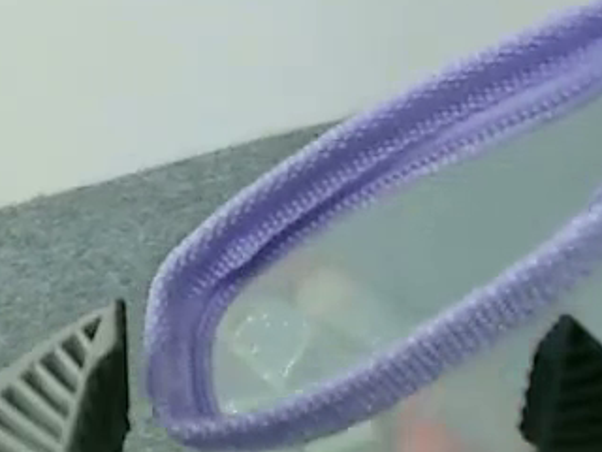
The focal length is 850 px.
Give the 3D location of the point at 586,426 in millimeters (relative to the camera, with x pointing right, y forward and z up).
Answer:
(32, 102, -22)

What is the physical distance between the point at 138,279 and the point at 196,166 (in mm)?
114

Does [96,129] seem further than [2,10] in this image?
Yes

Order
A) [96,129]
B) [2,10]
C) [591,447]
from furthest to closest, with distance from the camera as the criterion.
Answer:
[96,129] > [2,10] > [591,447]

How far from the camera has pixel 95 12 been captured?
46.9cm

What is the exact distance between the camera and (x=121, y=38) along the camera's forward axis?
1.584ft

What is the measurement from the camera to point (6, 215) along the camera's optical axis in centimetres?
49.8

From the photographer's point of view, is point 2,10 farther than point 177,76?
No

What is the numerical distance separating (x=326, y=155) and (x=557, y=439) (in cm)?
5.7

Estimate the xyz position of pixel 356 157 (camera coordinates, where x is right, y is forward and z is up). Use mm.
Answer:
(9, 139, 11)

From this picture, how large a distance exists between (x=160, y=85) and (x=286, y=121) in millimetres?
89

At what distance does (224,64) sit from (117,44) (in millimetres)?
68

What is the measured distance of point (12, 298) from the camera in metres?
0.432

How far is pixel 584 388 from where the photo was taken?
0.356 feet

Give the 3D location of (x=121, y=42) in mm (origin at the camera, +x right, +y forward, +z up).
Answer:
(-104, 484, 107)

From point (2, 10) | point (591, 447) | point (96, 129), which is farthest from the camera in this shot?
point (96, 129)

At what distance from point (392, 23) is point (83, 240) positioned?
0.237m

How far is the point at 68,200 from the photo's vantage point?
0.506 metres

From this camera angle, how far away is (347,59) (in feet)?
1.785

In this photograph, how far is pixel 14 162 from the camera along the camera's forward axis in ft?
1.628

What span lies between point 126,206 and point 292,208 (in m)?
0.370

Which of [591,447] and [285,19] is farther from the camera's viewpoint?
[285,19]

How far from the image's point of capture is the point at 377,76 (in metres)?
0.558
